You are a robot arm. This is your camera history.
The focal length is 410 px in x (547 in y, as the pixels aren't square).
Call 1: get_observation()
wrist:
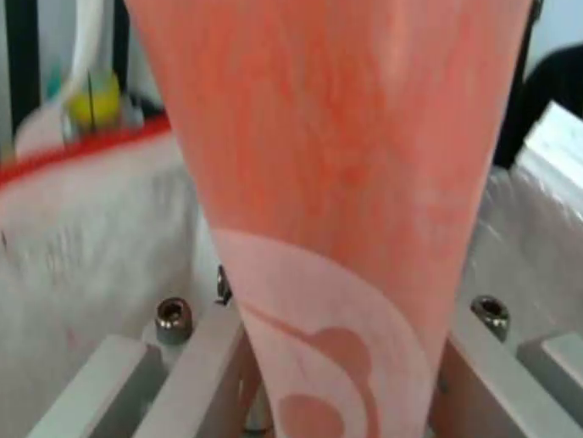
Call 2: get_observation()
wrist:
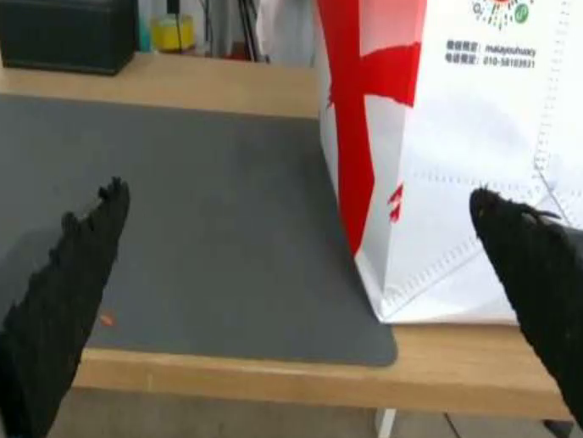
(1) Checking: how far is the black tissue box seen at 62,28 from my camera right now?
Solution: Maybe 66.0 centimeters.
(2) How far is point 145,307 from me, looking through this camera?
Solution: Maybe 32.7 centimeters.
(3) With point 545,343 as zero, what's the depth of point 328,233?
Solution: Something like 33.9 centimeters.
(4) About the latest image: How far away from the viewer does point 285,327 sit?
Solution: That's 33.3 centimeters.
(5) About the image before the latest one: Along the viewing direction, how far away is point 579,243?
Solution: Close to 24.9 centimeters.
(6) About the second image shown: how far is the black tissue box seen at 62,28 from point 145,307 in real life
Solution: That's roughly 51.9 centimeters.
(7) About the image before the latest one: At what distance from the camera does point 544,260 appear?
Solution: It's 26.3 centimeters away.
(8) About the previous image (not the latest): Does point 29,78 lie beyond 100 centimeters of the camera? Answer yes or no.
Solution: No.
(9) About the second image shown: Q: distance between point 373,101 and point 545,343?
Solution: Roughly 19.0 centimeters in a straight line.
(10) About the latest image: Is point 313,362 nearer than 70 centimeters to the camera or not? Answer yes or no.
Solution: Yes.
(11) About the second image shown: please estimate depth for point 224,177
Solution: I'd say 49.7 centimeters.
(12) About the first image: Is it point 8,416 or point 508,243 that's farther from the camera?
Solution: The farther one is point 508,243.
